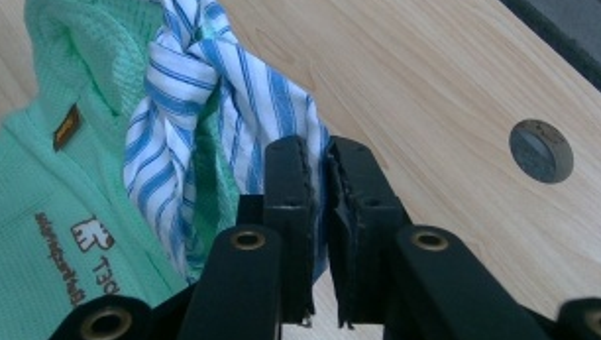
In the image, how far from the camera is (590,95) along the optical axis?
0.331 metres

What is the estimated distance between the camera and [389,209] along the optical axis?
76 millimetres

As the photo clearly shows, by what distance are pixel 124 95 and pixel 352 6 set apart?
22.9cm

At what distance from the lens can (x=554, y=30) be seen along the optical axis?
1080 mm

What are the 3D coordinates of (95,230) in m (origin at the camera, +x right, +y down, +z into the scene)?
(-0.111, 0.033, 0.226)

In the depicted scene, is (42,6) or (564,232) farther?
(564,232)

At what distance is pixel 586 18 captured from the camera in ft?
3.657

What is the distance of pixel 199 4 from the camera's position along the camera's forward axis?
100 mm

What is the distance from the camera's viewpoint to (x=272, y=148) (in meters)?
0.088

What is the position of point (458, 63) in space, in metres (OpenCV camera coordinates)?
(0.117, -0.079, 0.319)

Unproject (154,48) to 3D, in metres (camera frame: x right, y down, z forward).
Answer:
(-0.033, -0.028, 0.094)

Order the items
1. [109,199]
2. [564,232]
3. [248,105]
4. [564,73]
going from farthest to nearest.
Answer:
1. [564,73]
2. [564,232]
3. [109,199]
4. [248,105]

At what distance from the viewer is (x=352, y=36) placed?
1.014ft

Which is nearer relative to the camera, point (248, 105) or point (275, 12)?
point (248, 105)

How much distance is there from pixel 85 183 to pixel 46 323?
7.2 cm

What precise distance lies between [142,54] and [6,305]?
16.7cm

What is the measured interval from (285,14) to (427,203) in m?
0.164

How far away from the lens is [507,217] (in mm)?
282

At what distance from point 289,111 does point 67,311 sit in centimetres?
18.8

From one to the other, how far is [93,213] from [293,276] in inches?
7.38

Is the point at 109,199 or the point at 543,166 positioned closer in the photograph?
the point at 109,199

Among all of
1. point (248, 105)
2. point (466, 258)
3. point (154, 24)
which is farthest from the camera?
point (154, 24)

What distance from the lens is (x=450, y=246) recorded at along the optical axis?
0.232 feet
